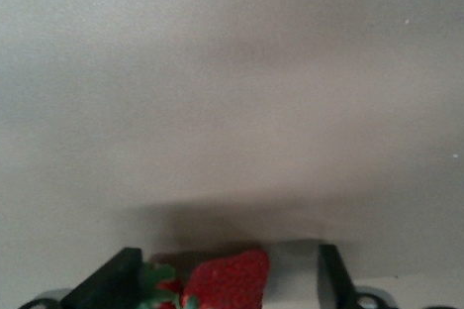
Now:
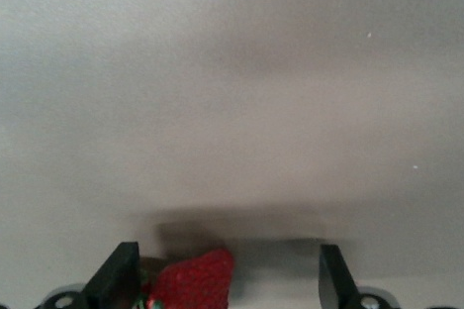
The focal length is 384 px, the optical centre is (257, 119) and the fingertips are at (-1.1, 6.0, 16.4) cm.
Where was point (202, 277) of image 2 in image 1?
[238, 276]
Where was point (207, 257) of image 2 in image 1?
[243, 257]
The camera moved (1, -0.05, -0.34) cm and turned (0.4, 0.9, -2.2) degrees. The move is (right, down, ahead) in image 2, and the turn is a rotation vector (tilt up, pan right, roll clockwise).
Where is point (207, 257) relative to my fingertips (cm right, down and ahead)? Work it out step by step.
Match in image 1: (243, 257)
Lens distortion: small
Without the rotation = (243, 257) rotated by (-0.4, -0.9, 2.2) degrees = (232, 259)
Shift in x = 232 - 207 = 25 px
Pixels from centre = 232 - 257 = -25 px
Depth = (focal length * move right - pixels from centre * move ahead) / shift = (384 * 1 - (-25) * (-0.34)) / 25 = (384 - 8.5) / 25 = 375.5 / 25 = 15.0 cm
Right of the camera = (x - centre x) * depth / focal length = (207 - 257) * 15.0 / 384 = -2.0 cm
Down from the camera = (y - centre y) * depth / focal length = (257 - 119) * 15.0 / 384 = 5.4 cm
Offset = (right, down, depth) - fingertips = (-2.0, 5.4, 15.0) - (-1.1, 6.0, 16.4) = (-0.9, -0.6, -1.4) cm
Between the fingers? yes
